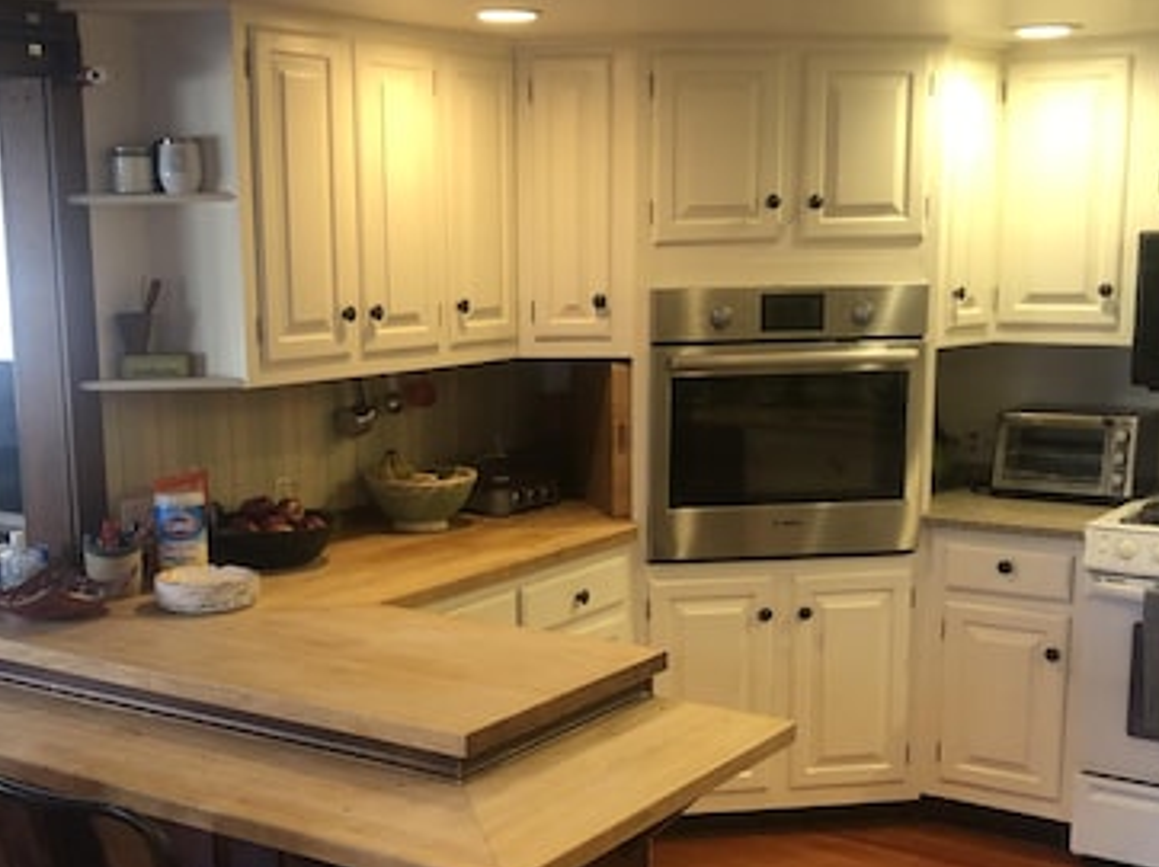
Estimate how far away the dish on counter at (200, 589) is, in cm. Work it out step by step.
Edge pixels: (153, 594), (260, 585)
True size ≈ 22.2 cm
Apparent size = √((260 - 153)² + (594 - 585)²) = 107 px
Focal length ≈ 1600 px
Depth = focal length · true size / apparent size = 1600 · 22.2 / 107 = 332.0 cm
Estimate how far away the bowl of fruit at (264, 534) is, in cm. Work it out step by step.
Edge pixels: (210, 531), (331, 538)
True size ≈ 28.6 cm
Apparent size = √((331 - 210)² + (538 - 531)²) = 121 px
Depth = focal length · true size / apparent size = 1600 · 28.6 / 121 = 378.2 cm
